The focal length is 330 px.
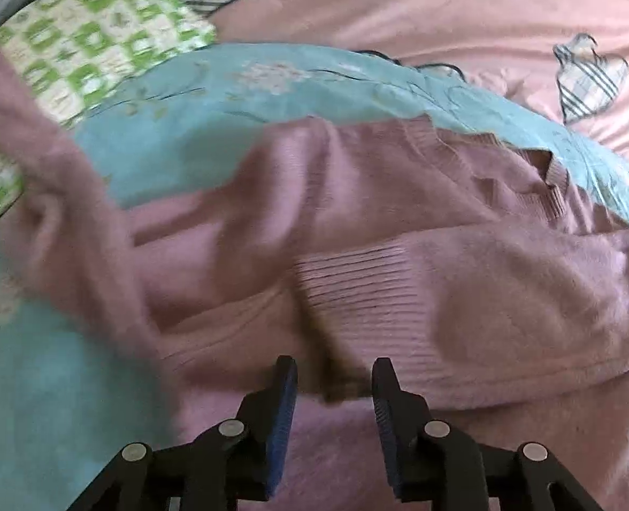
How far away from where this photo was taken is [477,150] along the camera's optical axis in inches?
10.82

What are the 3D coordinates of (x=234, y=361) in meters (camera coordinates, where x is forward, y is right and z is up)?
(0.127, -0.033, -0.043)

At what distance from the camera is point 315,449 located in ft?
0.400

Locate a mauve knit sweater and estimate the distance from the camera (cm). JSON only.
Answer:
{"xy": [393, 253], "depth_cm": 16.9}

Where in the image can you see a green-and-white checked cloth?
(93, 39)

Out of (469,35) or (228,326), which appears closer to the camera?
(228,326)

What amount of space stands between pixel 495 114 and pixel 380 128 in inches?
8.31

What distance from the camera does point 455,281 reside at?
0.173 m

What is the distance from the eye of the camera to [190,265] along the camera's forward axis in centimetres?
17.6

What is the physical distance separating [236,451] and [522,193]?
313mm

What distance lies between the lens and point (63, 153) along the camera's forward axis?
0.178 m

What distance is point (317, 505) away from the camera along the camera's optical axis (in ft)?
0.347

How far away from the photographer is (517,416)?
0.137 meters

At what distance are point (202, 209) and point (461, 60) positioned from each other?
41.2 centimetres

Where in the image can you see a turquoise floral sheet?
(46, 349)

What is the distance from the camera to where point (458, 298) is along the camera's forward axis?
16.8 cm

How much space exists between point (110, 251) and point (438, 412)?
0.581 ft

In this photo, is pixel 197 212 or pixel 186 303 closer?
pixel 186 303

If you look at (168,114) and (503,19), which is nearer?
(168,114)

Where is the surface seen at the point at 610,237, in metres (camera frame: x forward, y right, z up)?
(0.252, 0.319, 0.028)
